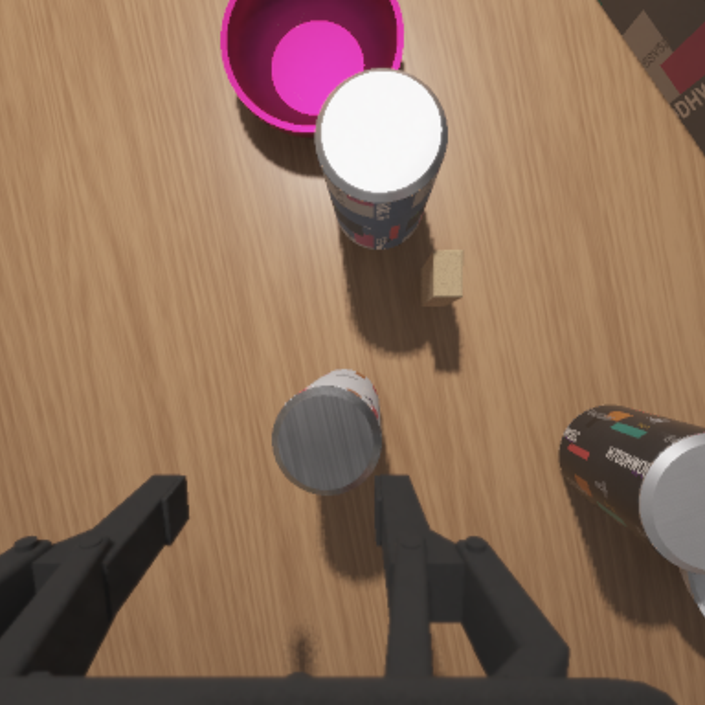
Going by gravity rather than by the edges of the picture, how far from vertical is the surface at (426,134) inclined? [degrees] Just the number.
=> 90
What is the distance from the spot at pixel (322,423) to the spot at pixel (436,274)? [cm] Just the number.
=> 12
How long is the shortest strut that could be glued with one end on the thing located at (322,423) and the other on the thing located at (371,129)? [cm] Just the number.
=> 9
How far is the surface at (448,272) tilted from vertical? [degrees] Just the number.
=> 90
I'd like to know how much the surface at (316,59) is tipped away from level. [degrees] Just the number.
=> 0
